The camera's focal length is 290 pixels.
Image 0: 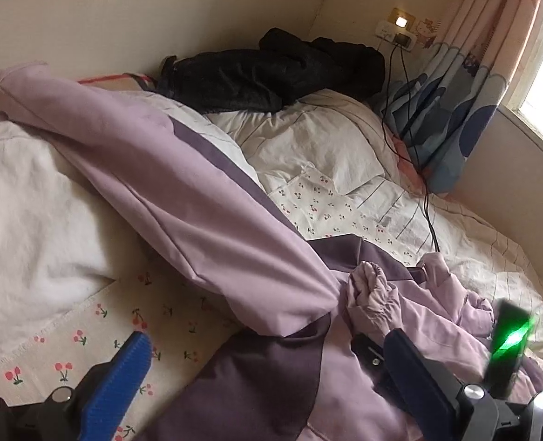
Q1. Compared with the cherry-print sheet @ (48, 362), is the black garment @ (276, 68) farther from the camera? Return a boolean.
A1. true

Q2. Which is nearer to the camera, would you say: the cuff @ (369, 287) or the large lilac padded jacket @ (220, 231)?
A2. the large lilac padded jacket

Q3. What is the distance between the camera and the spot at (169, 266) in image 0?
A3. 279 mm

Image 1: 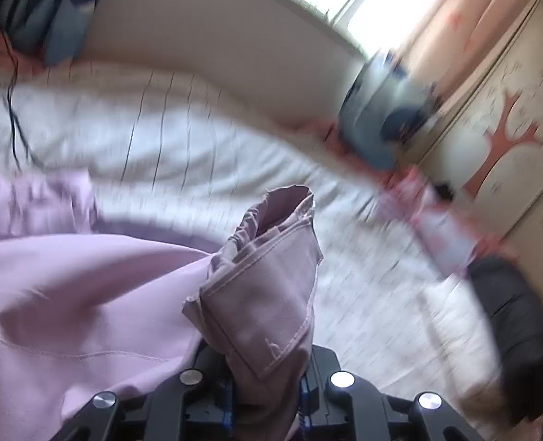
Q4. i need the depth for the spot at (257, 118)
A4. 874 mm

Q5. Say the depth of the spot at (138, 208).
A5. 377 mm

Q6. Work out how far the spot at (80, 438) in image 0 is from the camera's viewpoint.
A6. 46 mm

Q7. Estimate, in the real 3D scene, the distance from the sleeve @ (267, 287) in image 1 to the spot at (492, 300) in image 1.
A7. 634 mm

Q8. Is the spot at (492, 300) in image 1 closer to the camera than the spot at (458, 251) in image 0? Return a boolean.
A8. true

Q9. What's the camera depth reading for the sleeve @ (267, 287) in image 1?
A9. 79 mm

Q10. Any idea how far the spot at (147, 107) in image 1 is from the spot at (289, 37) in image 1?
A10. 553 mm

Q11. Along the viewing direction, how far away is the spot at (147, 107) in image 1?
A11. 572 mm

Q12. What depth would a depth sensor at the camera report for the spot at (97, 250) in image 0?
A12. 209 mm

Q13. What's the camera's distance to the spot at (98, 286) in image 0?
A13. 213 mm

